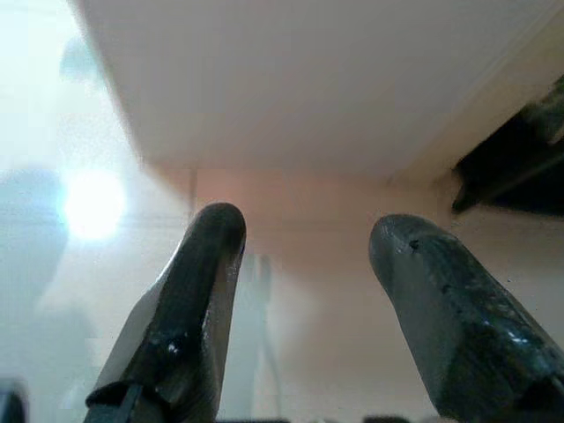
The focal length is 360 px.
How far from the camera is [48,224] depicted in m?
0.666

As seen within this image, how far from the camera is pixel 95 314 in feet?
2.037

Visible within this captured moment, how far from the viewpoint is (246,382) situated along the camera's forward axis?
2.064 feet

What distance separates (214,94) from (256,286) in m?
0.363

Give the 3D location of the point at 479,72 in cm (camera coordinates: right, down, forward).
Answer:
(29.1, -19.9, 52.0)

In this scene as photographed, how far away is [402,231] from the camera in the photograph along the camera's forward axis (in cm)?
8.5

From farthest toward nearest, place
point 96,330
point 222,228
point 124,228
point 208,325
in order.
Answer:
point 124,228 > point 96,330 > point 222,228 > point 208,325

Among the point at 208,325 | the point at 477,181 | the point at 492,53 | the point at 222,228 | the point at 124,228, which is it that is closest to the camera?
the point at 208,325

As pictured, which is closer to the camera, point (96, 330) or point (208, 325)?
point (208, 325)

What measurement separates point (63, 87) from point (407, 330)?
3.010ft

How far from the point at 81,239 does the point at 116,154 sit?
0.189 meters

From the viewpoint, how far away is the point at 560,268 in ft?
2.773

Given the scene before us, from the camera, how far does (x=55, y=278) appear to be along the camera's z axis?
63.1cm

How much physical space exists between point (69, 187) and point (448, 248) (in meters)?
0.775

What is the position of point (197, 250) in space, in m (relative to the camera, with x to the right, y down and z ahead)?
(-0.017, 0.009, 0.072)

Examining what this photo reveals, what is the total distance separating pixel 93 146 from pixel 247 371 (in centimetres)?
54.6

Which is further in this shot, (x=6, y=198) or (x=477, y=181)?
(x=477, y=181)

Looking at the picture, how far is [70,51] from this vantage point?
826 mm

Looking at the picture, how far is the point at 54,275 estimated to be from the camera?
0.633 meters

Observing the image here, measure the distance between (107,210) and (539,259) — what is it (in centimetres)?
97.9

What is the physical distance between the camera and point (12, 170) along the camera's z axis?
693 millimetres

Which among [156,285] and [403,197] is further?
[403,197]

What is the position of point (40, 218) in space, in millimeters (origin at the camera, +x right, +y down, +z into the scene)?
(-456, 20, 667)
